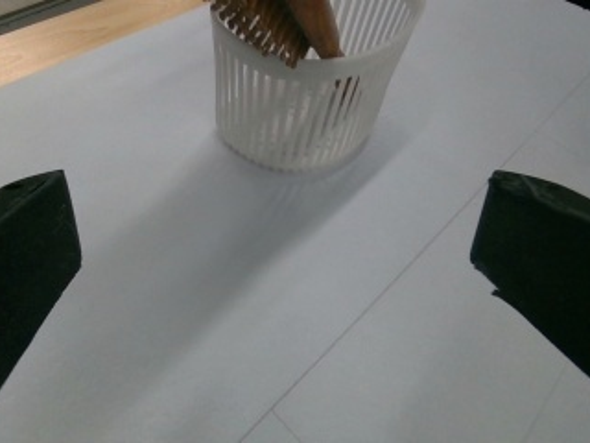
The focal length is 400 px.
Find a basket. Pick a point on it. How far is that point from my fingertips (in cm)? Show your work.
Where the fingertips would meet: pixel (266, 204), depth: about 10.8 cm
Basket: pixel (295, 115), depth: about 23.0 cm
Forward = object depth - fingertip depth = 23.0 - 10.8 = 12.2 cm
Right of the fingertips: about 2.2 cm
Down from the fingertips: about -5.6 cm
Total distance = sqrt(forward^2 + right^2 + down^2) = sqrt(12.2^2 + 2.2^2 + (-5.6)^2) = 13.6 cm
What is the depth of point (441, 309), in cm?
22.6
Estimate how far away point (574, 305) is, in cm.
6.9
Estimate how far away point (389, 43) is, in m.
0.20
